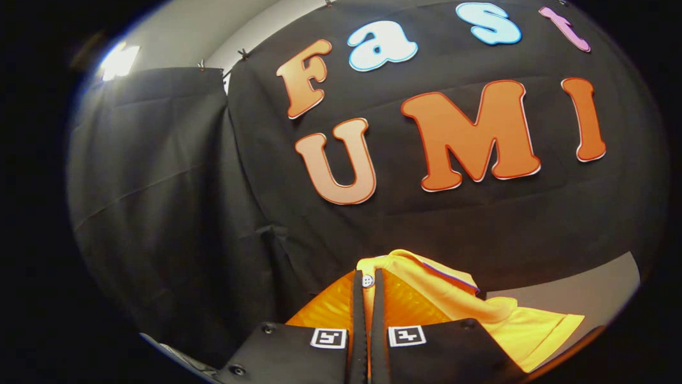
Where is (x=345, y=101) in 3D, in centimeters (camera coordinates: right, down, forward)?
(0.8, -35.0, 63.1)

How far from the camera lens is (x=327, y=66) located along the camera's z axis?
615 mm

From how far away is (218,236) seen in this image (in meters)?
0.780

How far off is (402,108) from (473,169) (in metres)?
0.299

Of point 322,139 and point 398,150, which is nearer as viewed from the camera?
point 398,150

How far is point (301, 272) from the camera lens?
0.954 m

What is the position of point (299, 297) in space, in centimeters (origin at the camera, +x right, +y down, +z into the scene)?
(-24.5, 65.0, 95.4)

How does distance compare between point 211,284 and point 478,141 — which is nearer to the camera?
point 478,141

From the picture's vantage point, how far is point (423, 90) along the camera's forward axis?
19.48 inches

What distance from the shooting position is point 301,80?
68.7 centimetres

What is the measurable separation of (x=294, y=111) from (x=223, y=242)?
71.0 cm

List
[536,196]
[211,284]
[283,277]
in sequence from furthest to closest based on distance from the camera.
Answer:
[283,277] > [211,284] > [536,196]

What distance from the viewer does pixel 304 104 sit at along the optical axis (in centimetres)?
71.4

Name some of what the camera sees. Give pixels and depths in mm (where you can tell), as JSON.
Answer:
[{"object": "black booth wall", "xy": [210, 206], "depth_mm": 773}, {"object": "bright lamp", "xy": [119, 60]}]

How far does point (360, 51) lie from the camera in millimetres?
537

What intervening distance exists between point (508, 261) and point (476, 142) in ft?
1.702

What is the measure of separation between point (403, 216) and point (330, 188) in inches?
11.70

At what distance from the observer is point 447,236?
2.032 ft
